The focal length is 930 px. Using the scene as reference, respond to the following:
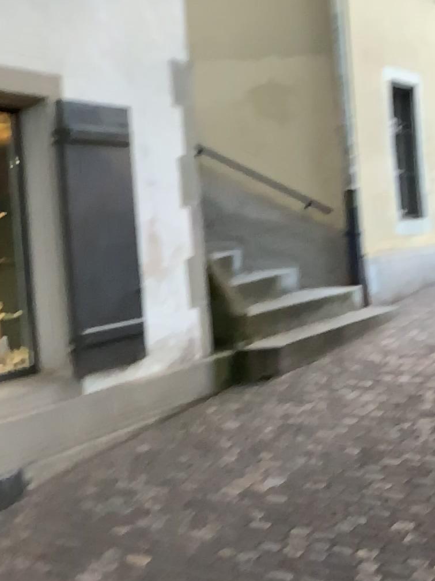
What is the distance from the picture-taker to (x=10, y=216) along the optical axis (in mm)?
4759

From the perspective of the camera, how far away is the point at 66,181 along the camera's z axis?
15.8 feet

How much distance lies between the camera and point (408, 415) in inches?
200

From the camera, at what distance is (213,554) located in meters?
3.63

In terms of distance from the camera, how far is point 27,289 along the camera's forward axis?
15.6 feet

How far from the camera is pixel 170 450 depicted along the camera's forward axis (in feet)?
16.2
